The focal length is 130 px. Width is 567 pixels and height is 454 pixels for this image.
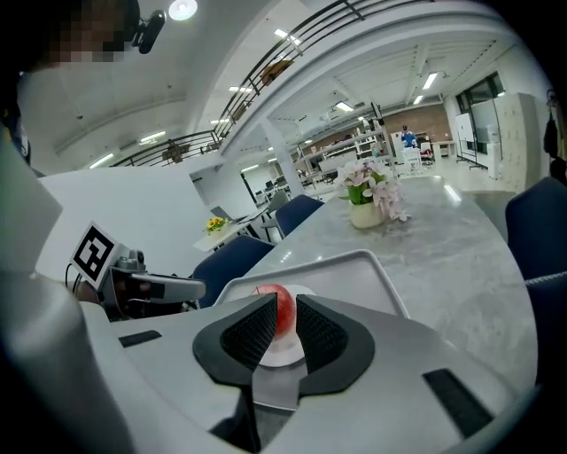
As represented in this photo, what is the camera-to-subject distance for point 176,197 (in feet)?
6.946

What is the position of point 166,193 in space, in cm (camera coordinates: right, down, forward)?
(-219.3, -68.1, 197.9)

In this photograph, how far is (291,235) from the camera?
22.01 inches

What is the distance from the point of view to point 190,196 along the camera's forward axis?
91.59 inches

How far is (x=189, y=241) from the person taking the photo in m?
2.248

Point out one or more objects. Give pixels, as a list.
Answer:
- apple (282, 301)

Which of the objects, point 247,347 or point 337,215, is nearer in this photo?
point 247,347

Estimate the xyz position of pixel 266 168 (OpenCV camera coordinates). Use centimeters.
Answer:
(-86.0, -294.4, 596.5)

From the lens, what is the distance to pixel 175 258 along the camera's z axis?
2.037 m

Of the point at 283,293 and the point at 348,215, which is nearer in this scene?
the point at 283,293

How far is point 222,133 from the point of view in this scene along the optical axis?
12.291 feet

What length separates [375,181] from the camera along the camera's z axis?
11.40 inches

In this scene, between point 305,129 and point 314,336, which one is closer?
point 314,336

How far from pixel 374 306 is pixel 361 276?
6.8 centimetres

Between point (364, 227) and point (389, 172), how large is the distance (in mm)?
172

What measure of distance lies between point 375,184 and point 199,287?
41.8 centimetres

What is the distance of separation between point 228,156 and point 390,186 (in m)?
4.971

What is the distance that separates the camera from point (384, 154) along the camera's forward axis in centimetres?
177.9
